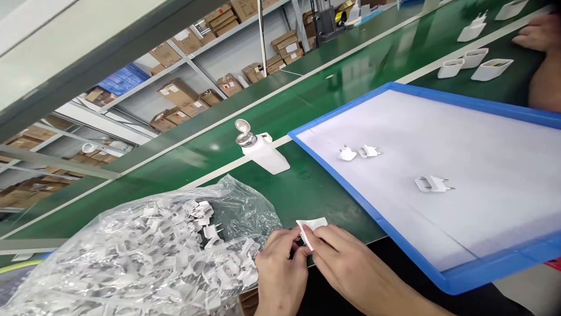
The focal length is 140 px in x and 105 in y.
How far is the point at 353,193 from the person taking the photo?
0.26m

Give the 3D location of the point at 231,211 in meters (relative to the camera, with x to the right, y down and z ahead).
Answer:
(-0.127, 0.184, 0.371)

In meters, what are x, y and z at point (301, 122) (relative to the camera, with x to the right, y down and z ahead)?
(0.082, -0.192, 0.569)

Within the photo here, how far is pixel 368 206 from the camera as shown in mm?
241

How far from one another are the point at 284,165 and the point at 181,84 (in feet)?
11.09

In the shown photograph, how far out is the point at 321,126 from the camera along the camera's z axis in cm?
41.9

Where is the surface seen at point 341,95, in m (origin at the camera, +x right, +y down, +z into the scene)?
(0.673, -0.915, 1.557)

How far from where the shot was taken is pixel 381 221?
224 millimetres

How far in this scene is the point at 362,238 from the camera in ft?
0.81

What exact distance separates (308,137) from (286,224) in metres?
0.29

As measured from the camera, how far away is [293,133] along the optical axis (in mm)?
425

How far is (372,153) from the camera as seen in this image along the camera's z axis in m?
0.30

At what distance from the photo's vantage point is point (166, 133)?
3.898 ft

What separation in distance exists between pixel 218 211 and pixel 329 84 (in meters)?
1.70

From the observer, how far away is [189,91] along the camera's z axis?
2.65 metres

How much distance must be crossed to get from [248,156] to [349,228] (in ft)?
0.85

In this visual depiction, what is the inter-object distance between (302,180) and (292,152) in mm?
115

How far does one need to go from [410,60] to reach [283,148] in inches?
45.18
